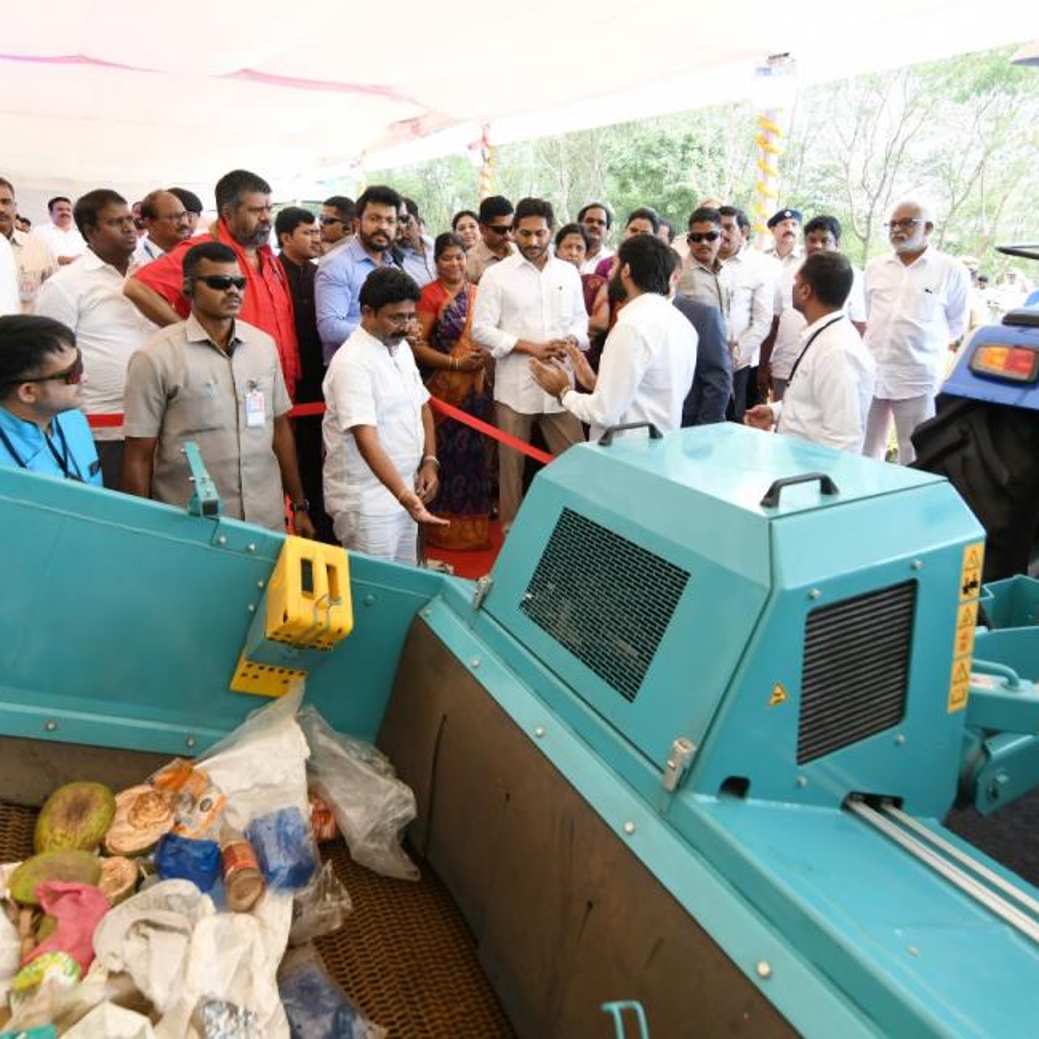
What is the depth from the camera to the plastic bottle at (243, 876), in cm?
154.8
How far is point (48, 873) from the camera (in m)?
1.53
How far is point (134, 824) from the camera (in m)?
1.69
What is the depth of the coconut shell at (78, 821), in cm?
168.7
